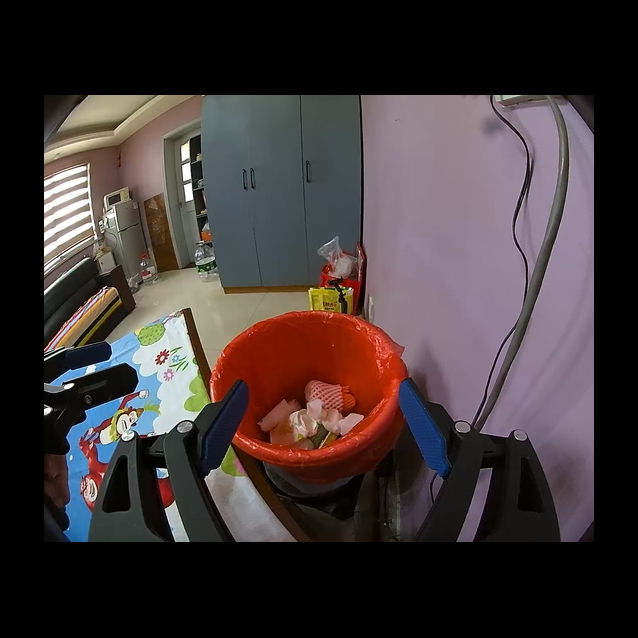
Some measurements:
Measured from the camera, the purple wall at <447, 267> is 0.254 m away.
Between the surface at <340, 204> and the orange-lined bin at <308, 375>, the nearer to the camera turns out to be the orange-lined bin at <308, 375>.
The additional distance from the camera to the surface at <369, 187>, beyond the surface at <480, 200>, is 0.909 m.
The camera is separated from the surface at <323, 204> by 1.409 m.
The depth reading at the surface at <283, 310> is 1.614 m.
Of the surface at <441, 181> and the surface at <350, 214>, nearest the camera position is the surface at <441, 181>.
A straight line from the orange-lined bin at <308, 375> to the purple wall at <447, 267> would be 0.322 m long.
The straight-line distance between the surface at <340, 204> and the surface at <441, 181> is 1.308 m.
